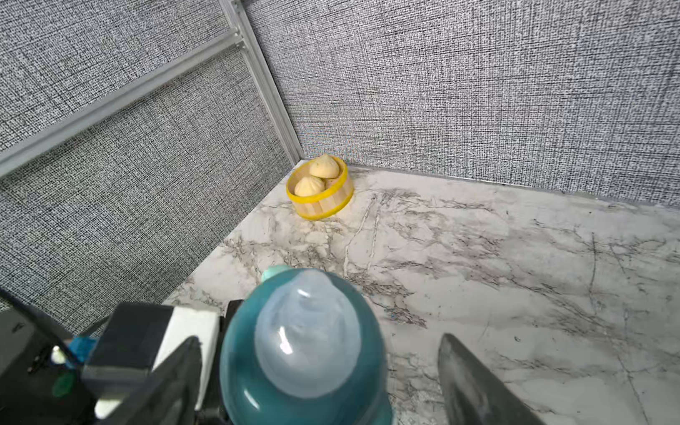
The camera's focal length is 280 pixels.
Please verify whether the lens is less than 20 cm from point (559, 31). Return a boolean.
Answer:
False
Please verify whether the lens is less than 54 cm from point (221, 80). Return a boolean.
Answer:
False
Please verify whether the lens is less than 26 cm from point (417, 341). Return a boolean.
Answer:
False
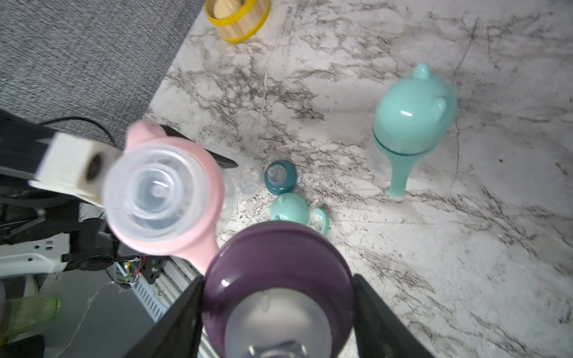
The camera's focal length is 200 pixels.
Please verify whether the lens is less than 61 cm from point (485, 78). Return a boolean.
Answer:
True
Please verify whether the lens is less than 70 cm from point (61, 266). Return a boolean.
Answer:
True
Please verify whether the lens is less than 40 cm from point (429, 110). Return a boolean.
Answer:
True
